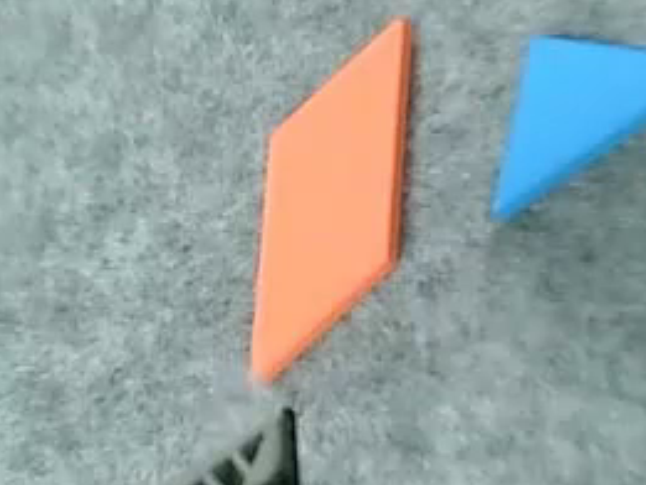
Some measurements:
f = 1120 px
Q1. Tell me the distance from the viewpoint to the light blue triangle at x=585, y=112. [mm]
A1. 204 mm.

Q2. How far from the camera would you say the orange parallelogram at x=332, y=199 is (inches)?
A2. 8.4 in.

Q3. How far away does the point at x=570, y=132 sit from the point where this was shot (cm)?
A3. 20.4 cm.

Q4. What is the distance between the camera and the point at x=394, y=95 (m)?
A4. 0.212 m.

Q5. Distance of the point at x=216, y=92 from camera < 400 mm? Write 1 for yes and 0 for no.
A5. 1

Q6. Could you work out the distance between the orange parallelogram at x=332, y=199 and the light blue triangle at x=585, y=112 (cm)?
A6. 4.9 cm.

